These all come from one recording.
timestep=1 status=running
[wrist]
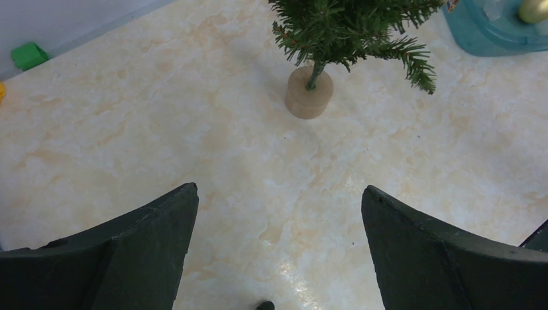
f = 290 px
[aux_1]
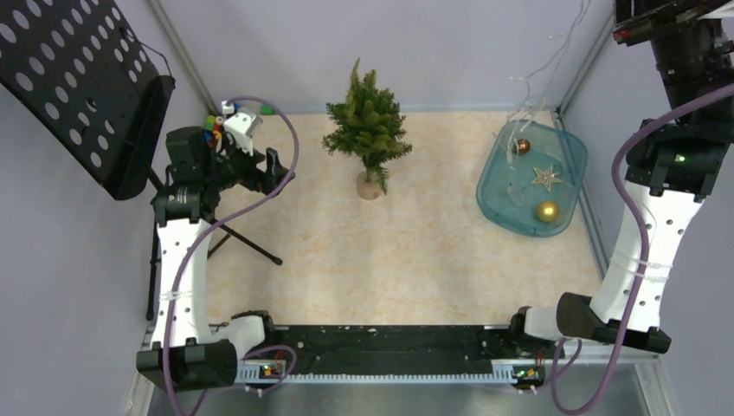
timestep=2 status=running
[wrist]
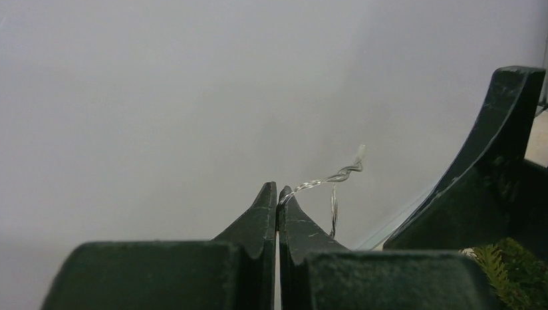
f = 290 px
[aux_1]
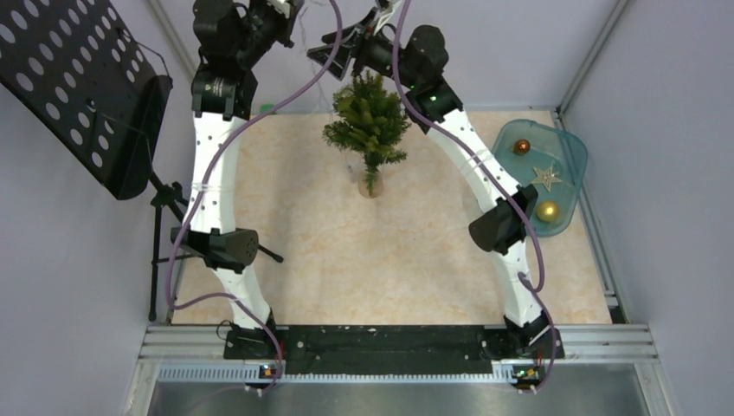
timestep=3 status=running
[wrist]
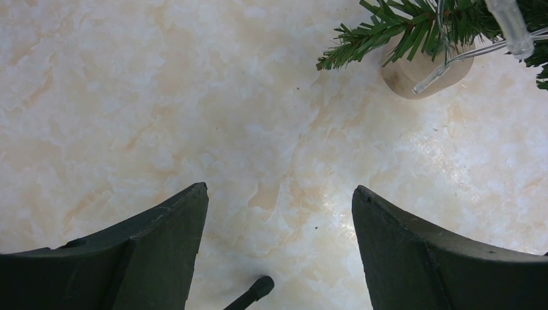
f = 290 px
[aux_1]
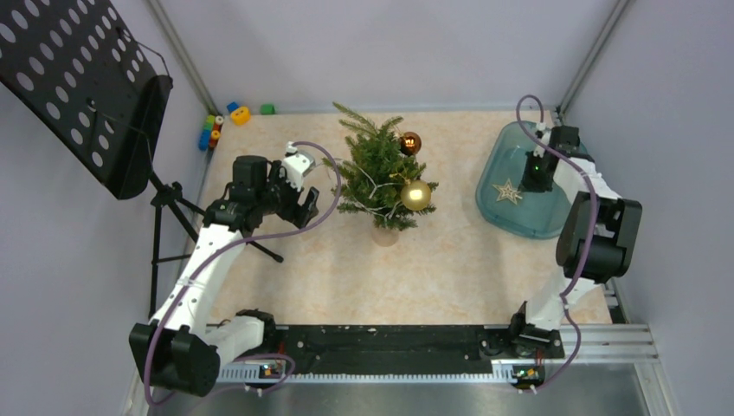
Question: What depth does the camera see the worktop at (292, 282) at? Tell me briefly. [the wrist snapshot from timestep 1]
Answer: 16.6 inches.

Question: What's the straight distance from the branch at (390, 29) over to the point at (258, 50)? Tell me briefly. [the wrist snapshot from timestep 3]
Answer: Roughly 9.0 inches in a straight line.

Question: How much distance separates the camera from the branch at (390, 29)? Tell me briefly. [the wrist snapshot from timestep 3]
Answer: 4.9 inches or so.

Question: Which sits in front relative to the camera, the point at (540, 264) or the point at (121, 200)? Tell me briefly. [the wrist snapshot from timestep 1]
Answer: Going with the point at (540, 264).

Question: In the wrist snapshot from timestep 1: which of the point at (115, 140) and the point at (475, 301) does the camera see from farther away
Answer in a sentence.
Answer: The farther one is the point at (115, 140).

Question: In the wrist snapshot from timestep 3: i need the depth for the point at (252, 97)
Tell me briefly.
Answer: Looks like 13.0 inches.

